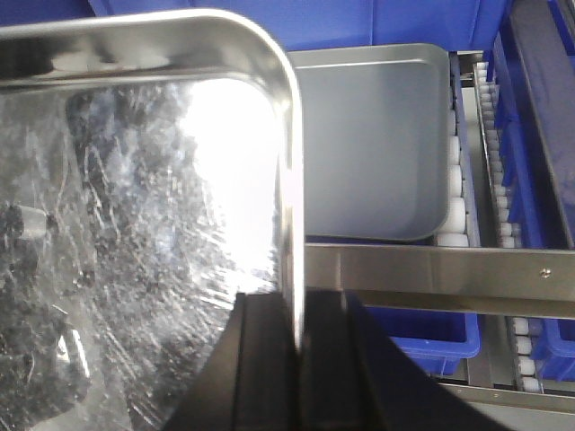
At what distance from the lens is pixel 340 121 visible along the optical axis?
432mm

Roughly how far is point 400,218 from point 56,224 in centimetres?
26.5

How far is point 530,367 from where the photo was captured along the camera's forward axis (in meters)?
0.712

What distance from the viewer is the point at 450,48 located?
46.9cm

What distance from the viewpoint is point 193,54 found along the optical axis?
0.150m

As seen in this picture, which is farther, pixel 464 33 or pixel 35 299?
pixel 464 33

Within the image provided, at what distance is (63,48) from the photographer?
0.153 meters

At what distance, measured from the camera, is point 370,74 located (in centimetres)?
46.7

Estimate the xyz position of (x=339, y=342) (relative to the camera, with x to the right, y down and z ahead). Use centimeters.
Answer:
(1.1, 2.9, 9.1)

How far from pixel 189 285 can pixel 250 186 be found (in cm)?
3.9

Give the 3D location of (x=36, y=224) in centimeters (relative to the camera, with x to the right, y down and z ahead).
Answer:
(-9.4, 0.9, 16.7)

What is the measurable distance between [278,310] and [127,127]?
0.293 ft

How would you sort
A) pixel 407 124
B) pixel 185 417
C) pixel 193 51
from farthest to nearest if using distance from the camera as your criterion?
1. pixel 407 124
2. pixel 193 51
3. pixel 185 417

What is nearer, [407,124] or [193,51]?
[193,51]

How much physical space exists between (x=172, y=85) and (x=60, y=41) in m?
0.040

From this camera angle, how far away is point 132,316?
153mm

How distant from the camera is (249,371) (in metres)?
0.083
